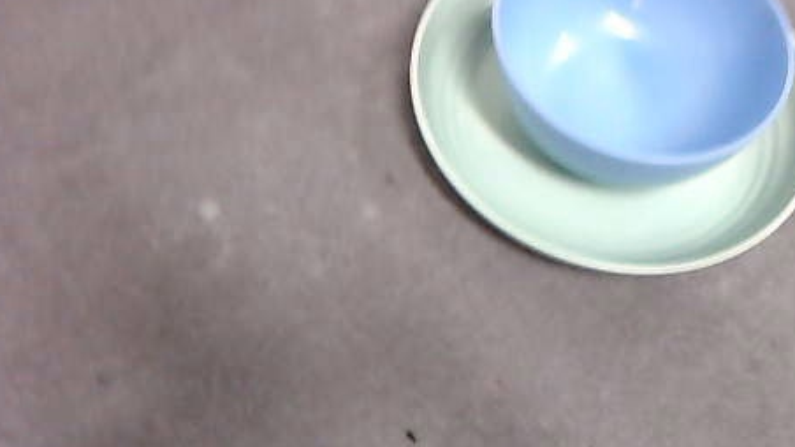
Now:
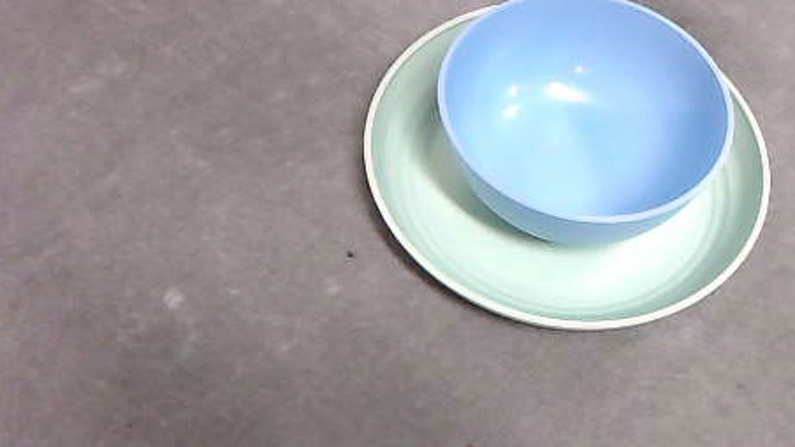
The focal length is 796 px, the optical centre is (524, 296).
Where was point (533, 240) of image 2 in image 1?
[577, 177]
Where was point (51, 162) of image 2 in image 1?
[90, 61]
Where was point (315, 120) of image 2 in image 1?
[360, 38]
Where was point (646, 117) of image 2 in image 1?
[701, 60]
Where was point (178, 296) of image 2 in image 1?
[214, 209]
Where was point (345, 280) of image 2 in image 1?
[383, 205]
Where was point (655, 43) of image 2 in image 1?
out of view
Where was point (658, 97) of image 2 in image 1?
[716, 40]
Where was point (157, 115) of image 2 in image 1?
[198, 20]
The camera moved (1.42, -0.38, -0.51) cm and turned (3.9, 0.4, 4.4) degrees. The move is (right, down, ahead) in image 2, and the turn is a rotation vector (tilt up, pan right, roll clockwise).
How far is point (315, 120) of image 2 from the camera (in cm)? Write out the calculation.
In image 1: (360, 38)
Lens distortion: small
Corrected for the turn = (360, 38) rotated by (-3.9, -0.4, -4.4) degrees = (340, 109)
Shift in x = 340 - 315 = 25 px
Pixels from centre = 340 - 524 = -184 px
Depth = (focal length * move right - pixels from centre * move ahead) / shift = (796 * 1.42 - (-184) * (-0.51)) / 25 = (1130.32 - 93.84) / 25 = 1036.48 / 25 = 41.5 cm
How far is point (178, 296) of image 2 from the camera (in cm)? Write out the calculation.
In image 1: (214, 209)
Lens distortion: small
Corrected for the turn = (214, 209) rotated by (-3.9, -0.4, -4.4) degrees = (205, 287)
Shift in x = 205 - 178 = 27 px
Pixels from centre = 205 - 524 = -319 px
Depth = (focal length * move right - pixels from centre * move ahead) / shift = (796 * 1.42 - (-319) * (-0.51)) / 27 = (1130.32 - 162.69) / 27 = 967.63 / 27 = 35.8 cm
